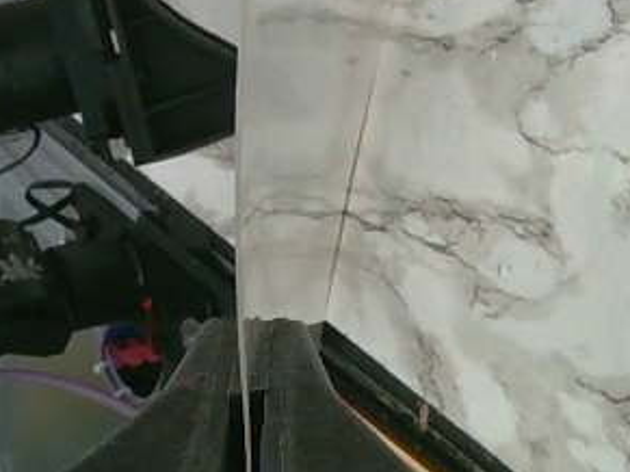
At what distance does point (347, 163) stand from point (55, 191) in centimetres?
32.9

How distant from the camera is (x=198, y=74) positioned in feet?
1.243

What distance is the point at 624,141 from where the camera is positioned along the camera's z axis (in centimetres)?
33.2

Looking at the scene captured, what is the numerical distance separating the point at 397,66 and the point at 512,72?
6.6cm

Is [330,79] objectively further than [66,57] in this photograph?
Yes

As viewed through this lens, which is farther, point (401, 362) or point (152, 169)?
point (152, 169)

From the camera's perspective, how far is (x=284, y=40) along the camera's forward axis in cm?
46.1

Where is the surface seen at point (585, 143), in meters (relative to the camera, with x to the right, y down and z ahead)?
(0.109, -0.037, 0.344)

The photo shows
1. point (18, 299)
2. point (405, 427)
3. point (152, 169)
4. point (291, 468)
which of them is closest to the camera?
point (291, 468)

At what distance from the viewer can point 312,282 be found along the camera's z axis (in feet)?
1.588

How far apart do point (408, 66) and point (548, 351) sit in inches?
5.82

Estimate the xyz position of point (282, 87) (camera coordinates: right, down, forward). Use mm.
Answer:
(-18, -80, 458)

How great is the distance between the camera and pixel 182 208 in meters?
0.578

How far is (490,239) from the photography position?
0.387 meters

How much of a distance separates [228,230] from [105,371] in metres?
0.222

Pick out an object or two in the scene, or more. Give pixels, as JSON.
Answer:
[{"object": "thin clear sheet", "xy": [302, 24]}]

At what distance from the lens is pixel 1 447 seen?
0.924 m

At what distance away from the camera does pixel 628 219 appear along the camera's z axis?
0.336 metres
